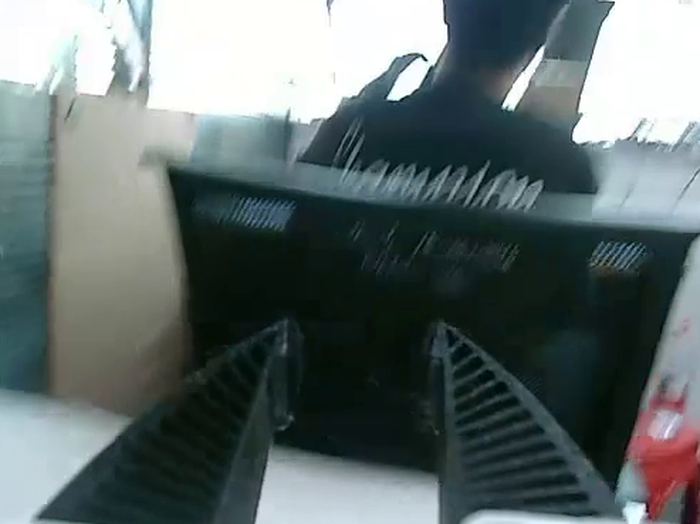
* **extra depth of the spot at column 291, row 48 over the spot at column 178, row 408 (meters):** 1.81
* **sensor-to-spot at column 673, row 12 distance (meters):** 1.75
* **the spot at column 298, row 60 depth estimate (meters):** 1.92
* **the spot at column 222, row 6 depth estimate (meters):** 1.86
